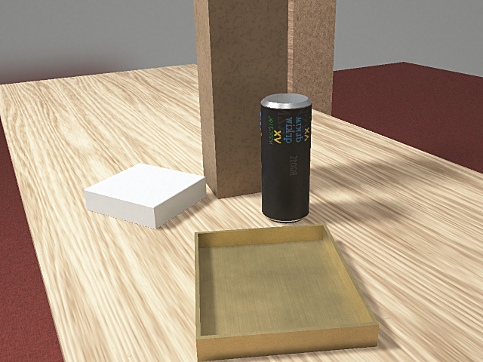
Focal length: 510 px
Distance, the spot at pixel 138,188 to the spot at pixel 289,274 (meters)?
0.22
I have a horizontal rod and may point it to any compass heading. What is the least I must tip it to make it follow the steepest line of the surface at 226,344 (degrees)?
90
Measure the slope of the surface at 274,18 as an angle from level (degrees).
90
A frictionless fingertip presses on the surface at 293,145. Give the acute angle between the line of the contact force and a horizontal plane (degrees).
0
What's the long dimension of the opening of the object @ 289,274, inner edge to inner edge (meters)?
0.15
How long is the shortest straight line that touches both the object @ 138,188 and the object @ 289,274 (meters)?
0.06
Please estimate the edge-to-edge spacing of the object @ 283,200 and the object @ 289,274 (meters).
0.04
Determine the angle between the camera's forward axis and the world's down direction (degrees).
67
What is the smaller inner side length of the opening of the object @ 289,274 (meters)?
0.13
